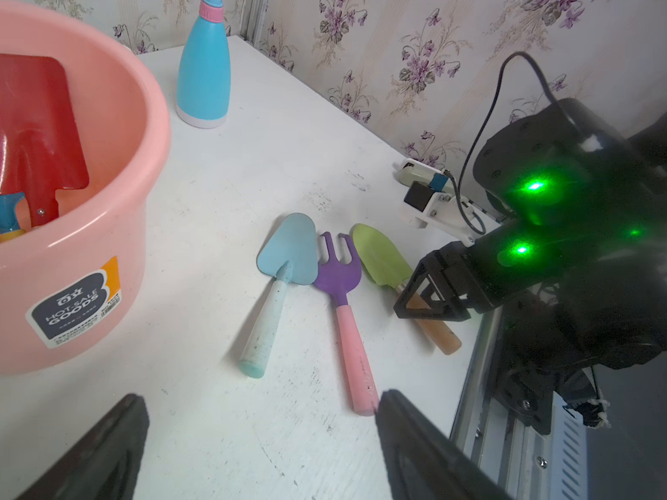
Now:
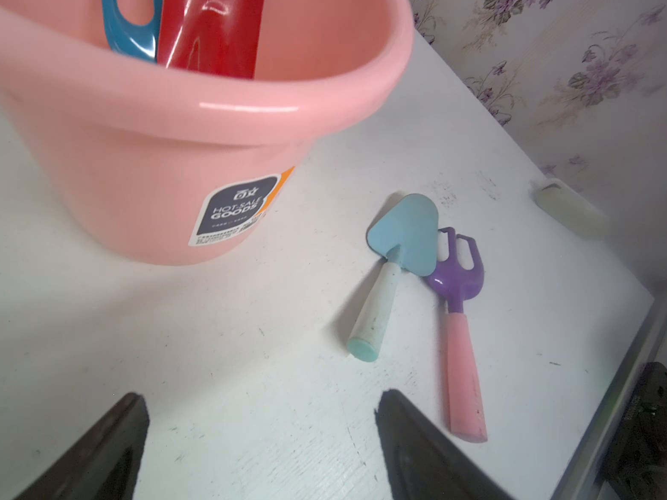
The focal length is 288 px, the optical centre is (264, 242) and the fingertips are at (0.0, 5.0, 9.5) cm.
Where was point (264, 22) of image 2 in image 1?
[79, 124]
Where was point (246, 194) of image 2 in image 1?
[71, 297]
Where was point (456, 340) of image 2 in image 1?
[345, 330]
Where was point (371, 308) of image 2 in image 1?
[256, 329]
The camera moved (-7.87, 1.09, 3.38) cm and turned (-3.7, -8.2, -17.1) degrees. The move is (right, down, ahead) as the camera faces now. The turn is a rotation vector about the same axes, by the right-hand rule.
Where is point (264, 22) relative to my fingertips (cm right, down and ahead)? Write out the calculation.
Same point in image 1: (79, 124)
Lens distortion: small
Corrected for the turn = (79, 124) rotated by (3.7, 8.2, 17.1) degrees = (170, 69)
Parallax in x = 170 - 264 = -94 px
Pixels from centre = 170 - 264 = -94 px
Depth = (focal length · move right - pixels from centre · move ahead) / parallax = (288 · (-7.87) - (-94) · 3.38) / (-94) = (-2266.56 - (-317.72)) / (-94) = -1948.84 / (-94) = 20.7 cm
Right of the camera ≈ 0.0 cm
Down from the camera ≈ -14.8 cm
From the fingertips = (right, down, depth) - fingertips = (0.0, -14.8, 20.7) - (0.0, 5.0, 9.5) = (0.0, -19.8, 11.2) cm
Would closing now pinch that exact spot? no
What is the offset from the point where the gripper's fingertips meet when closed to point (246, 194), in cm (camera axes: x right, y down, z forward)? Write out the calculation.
Same point in image 1: (71, 297)
Lens distortion: small
Corrected for the turn = (71, 297) rotated by (3.7, 8.2, 17.1) degrees = (122, 226)
Parallax in x = 122 - 246 = -124 px
Pixels from centre = 122 - 264 = -142 px
Depth = (focal length · move right - pixels from centre · move ahead) / parallax = (288 · (-7.87) - (-142) · 3.38) / (-124) = (-2266.56 - (-479.96)) / (-124) = -1786.6 / (-124) = 14.4 cm
Right of the camera ≈ -0.9 cm
Down from the camera ≈ -2.2 cm
From the fingertips = (right, down, depth) - fingertips = (-0.9, -2.2, 14.4) - (0.0, 5.0, 9.5) = (-0.9, -7.2, 4.9) cm
Would closing now pinch that exact spot? no
